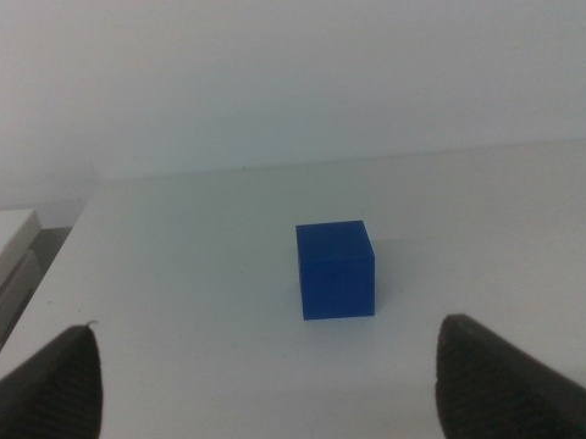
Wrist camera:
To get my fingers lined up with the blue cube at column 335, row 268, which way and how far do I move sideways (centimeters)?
5.3 cm to the right
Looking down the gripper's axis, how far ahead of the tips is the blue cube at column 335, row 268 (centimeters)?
~23.4 cm
